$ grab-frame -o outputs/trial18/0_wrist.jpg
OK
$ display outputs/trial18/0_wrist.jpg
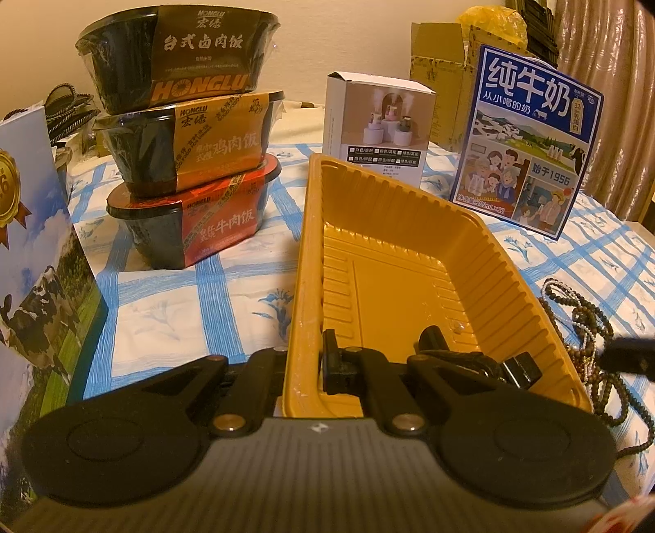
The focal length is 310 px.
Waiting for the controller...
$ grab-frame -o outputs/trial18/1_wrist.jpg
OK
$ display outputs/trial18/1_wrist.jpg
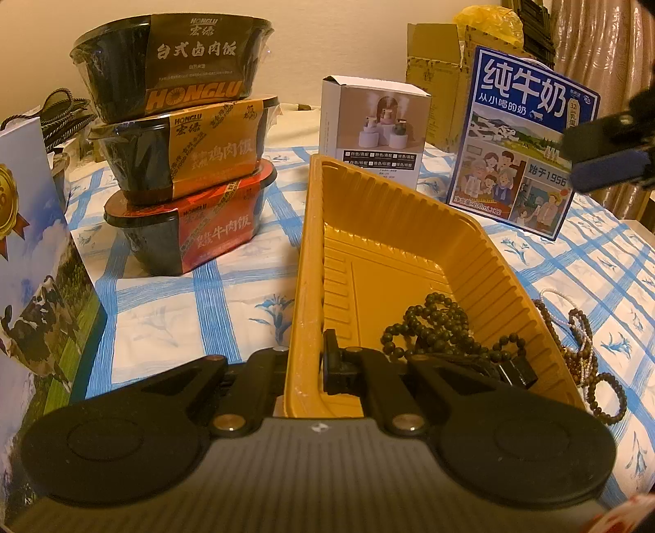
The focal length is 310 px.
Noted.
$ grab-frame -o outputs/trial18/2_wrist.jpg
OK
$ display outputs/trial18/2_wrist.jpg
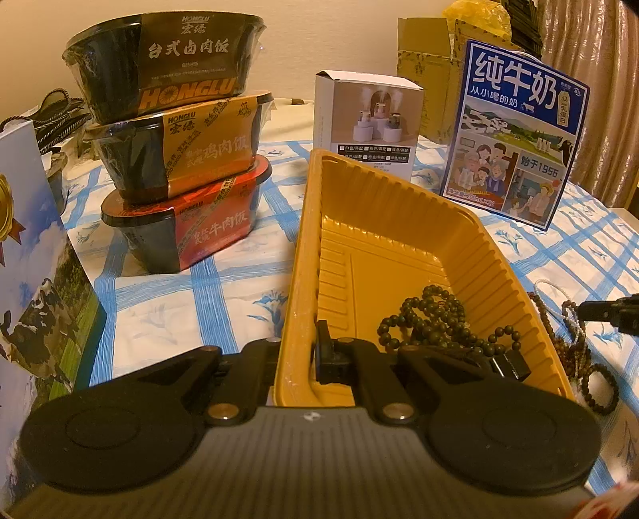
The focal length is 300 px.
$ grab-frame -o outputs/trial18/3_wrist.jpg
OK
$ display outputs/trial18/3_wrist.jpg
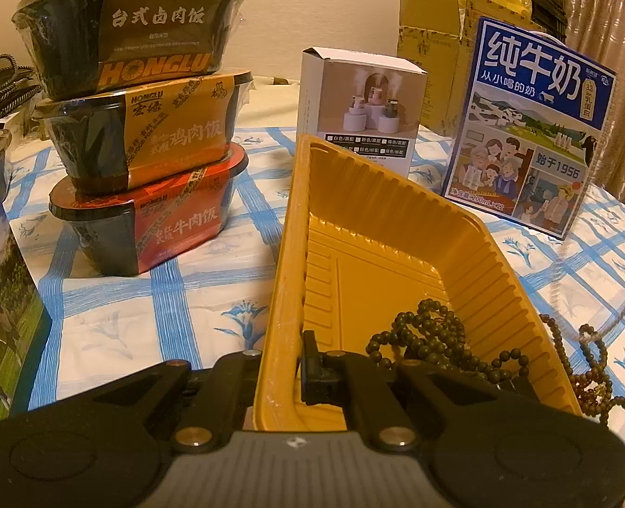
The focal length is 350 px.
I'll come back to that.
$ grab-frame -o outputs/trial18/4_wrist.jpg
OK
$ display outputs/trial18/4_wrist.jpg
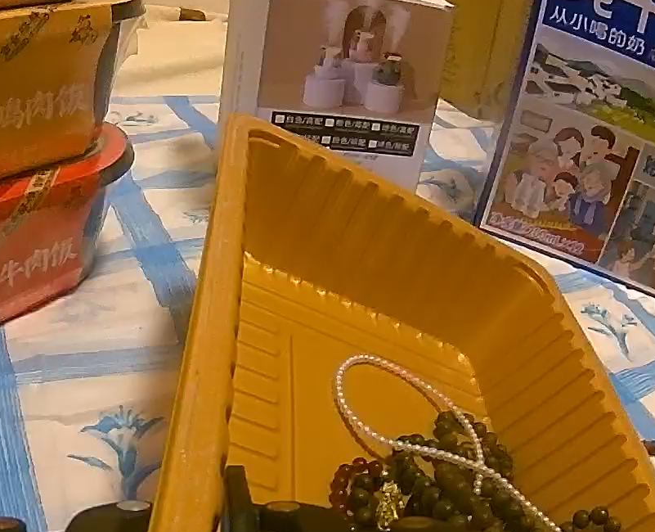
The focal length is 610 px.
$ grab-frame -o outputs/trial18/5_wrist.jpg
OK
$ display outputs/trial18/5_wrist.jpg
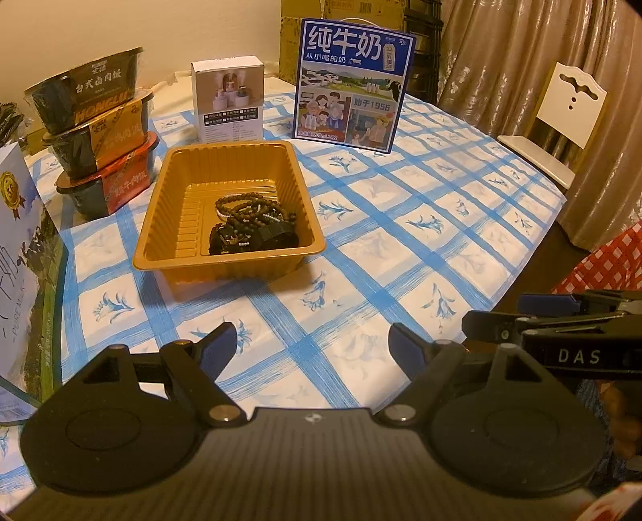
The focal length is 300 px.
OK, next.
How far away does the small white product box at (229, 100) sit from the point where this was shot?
50.8 cm.

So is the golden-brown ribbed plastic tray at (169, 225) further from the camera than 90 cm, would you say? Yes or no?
No.

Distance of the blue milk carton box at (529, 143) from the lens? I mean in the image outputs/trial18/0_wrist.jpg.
37.5 cm.

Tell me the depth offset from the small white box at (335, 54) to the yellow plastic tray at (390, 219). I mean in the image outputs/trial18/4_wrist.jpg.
-6.2 cm.

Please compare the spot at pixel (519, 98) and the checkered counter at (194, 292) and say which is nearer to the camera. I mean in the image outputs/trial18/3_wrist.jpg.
The checkered counter at (194, 292).

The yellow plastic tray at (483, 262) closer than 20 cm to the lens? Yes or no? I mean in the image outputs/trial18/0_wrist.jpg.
No.

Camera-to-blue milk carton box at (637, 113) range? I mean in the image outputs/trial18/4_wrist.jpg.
44.2 cm.

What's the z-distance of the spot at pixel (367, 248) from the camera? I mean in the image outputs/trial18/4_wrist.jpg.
33.0 cm.

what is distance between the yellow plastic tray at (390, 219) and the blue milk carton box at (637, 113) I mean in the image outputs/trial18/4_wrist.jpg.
27.0 cm.

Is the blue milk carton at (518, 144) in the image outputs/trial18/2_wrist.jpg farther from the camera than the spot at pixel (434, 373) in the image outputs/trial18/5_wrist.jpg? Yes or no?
Yes.

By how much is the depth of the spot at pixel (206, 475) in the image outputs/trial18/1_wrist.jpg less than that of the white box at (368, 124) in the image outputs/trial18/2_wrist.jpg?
32.8 cm.

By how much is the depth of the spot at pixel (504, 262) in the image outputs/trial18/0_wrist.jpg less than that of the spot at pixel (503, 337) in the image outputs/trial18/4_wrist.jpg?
8.3 cm.

